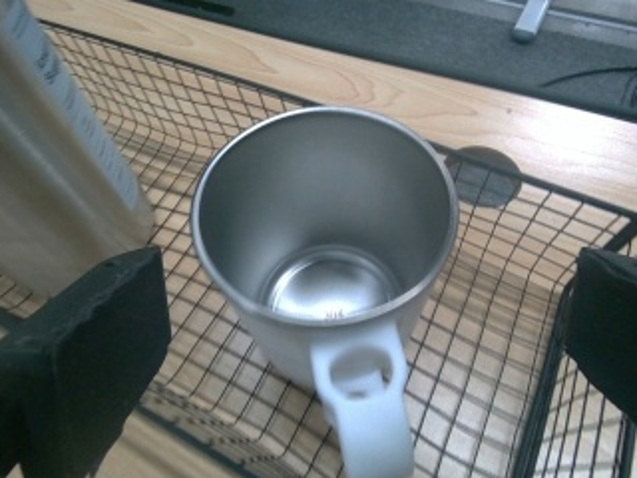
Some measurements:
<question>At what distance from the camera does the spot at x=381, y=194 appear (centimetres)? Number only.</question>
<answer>18.3</answer>
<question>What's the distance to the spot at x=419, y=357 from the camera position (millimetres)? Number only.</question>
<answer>214</answer>
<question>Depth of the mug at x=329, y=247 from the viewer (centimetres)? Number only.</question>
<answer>21.2</answer>
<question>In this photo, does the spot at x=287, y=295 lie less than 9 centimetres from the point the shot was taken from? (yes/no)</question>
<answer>no</answer>
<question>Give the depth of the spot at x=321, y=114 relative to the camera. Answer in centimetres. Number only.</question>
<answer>16.4</answer>
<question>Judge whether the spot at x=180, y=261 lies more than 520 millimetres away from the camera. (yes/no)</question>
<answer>no</answer>
